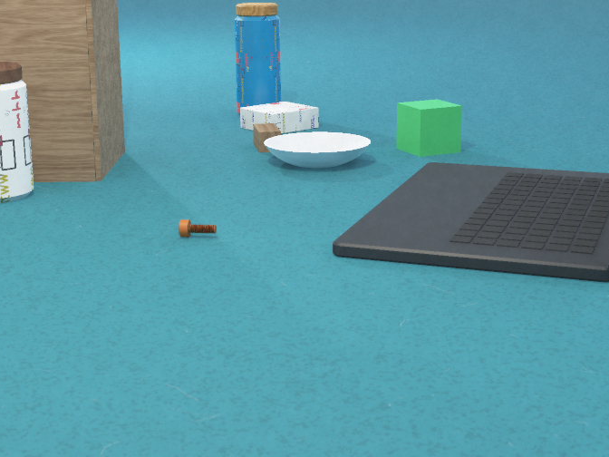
The bowl at x=317, y=145 lies at a distance from point x=204, y=36 of about 1.4 meters.
The z-distance from the camera to the jar at x=257, y=54 is 1.5 meters.
Of the bowl at x=317, y=145 and the laptop at x=512, y=218, the one farther from the camera is the bowl.
Between point x=427, y=111 and point x=605, y=393, the one that comes first in depth is point x=605, y=393.
The picture puts the box at x=281, y=116 at a depth of 1.4 meters.
Of the two, point x=161, y=181 and point x=204, y=36, the one nearest the camera is point x=161, y=181.
Point x=398, y=146 has a depth from the camera of 1.3 meters.
